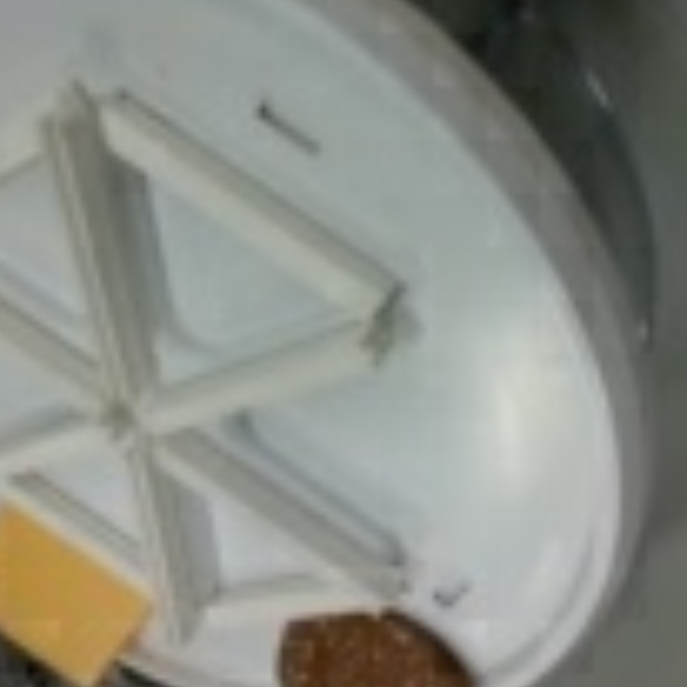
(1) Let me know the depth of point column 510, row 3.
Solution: 27.9 centimeters
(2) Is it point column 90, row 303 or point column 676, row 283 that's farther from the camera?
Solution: point column 676, row 283
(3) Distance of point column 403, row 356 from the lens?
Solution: 25.1 centimeters
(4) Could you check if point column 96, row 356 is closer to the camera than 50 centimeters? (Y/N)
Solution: Y
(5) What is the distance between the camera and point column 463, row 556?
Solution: 28.2 centimeters
